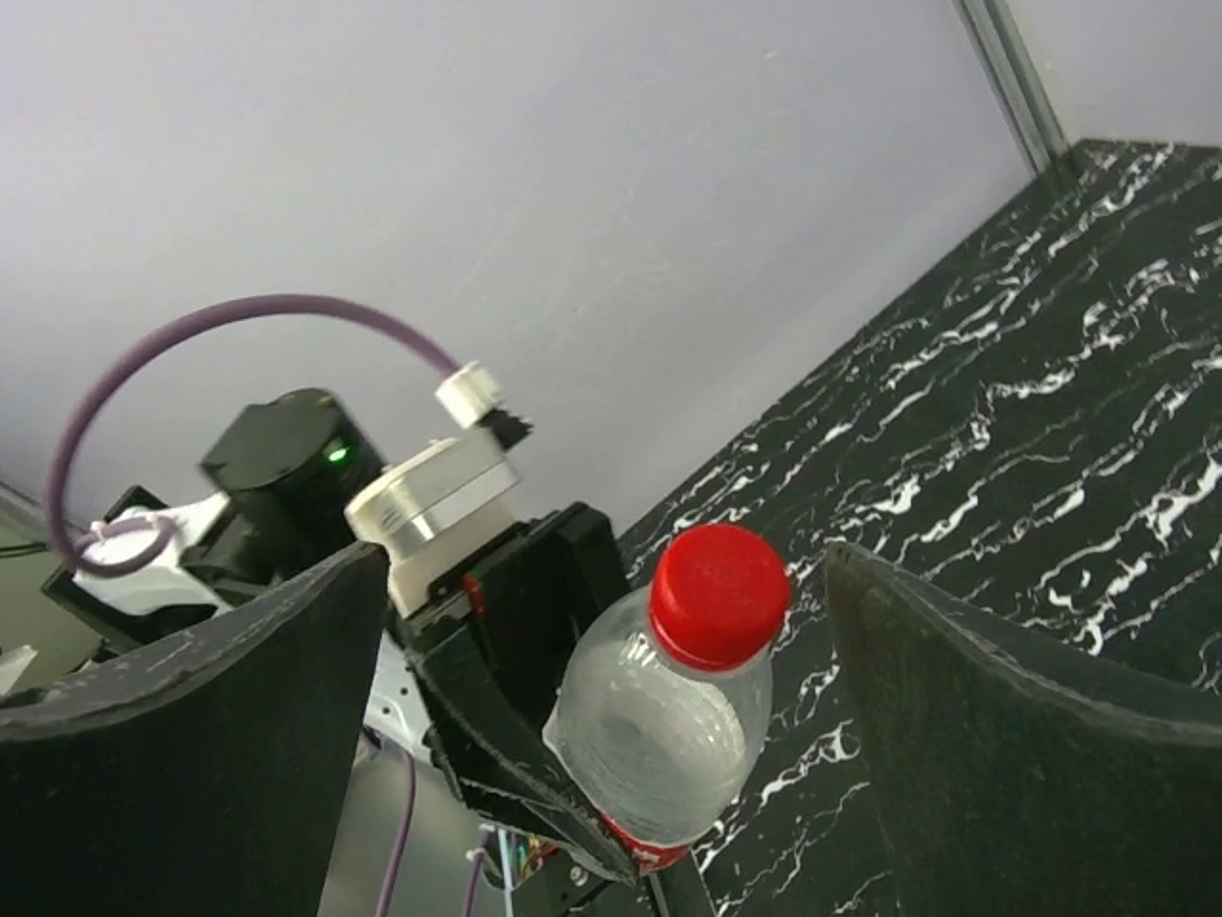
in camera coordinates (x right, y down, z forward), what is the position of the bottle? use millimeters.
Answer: (11, 76, 218)
